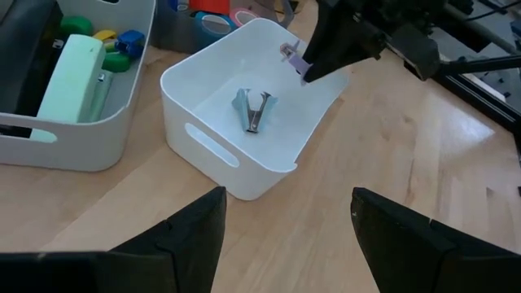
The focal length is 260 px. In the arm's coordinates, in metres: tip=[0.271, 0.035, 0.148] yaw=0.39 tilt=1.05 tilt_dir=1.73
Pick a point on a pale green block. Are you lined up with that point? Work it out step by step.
Pale green block: pixel (69, 77)
Going straight down, the gripper lands at: (207, 274)
Error right in the picture ≈ -0.147 m
Error up in the picture ≈ 0.133 m
Picture right, in the arm's axes = (cos(yaw), sin(yaw)) = (cos(0.39), sin(0.39)) = (0.925, 0.380)
Picture up, in the arm's axes = (-sin(yaw), cos(yaw)) = (-0.380, 0.925)
Move = error right · picture right + error up · picture up = -0.147 · (0.925, 0.380) + 0.133 · (-0.380, 0.925) = (-0.187, 0.067) m
Target = tip + move = (0.271, 0.035) + (-0.187, 0.067) = (0.084, 0.102) m
Distance to move = √((-0.187)² + 0.067²) = 0.199 m
Lined up (within 0.02 m)? 0.199 ≥ 0.02, so no
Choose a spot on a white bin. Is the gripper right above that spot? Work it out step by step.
White bin: pixel (237, 166)
Going straight down, the gripper lands at: (207, 274)
Error right in the picture ≈ 0.003 m
Error up in the picture ≈ 0.074 m
Picture right, in the arm's axes = (cos(yaw), sin(yaw)) = (cos(0.39), sin(0.39)) = (0.925, 0.380)
Picture up, in the arm's axes = (-sin(yaw), cos(yaw)) = (-0.380, 0.925)
Move = error right · picture right + error up · picture up = 0.003 · (0.925, 0.380) + 0.074 · (-0.380, 0.925) = (-0.025, 0.070) m
Target = tip + move = (0.271, 0.035) + (-0.025, 0.070) = (0.246, 0.105) m
Distance to move = √((-0.025)² + 0.070²) = 0.074 m
Lined up (within 0.02 m)? 0.074 ≥ 0.02, so no
